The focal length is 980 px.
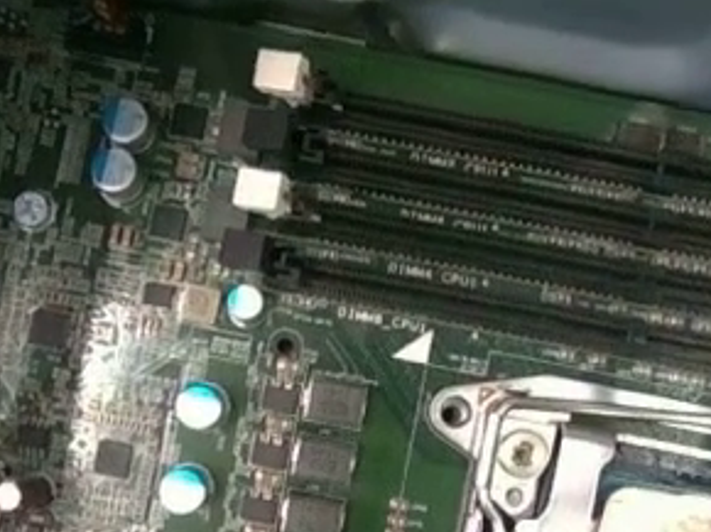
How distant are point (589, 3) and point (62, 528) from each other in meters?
0.127

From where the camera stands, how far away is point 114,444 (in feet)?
0.562

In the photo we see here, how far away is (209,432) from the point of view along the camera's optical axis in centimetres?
17.3

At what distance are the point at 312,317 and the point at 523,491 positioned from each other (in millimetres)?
49

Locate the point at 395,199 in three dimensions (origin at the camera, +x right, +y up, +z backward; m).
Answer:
(0.007, 0.011, -0.178)

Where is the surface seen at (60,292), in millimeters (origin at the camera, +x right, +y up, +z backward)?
(-54, -5, -176)

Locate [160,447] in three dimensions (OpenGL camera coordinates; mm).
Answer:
(-35, -33, -172)

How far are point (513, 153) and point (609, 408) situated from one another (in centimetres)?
4.8

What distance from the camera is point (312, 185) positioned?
173mm

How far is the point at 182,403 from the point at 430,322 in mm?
47

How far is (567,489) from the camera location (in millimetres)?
167

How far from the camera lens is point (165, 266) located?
177 millimetres

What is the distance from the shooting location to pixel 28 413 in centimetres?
17.3

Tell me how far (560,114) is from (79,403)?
0.102 metres

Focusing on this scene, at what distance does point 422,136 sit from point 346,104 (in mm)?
15

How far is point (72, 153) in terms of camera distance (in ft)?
0.589

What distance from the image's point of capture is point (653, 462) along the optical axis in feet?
0.559

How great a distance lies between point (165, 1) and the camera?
183 mm
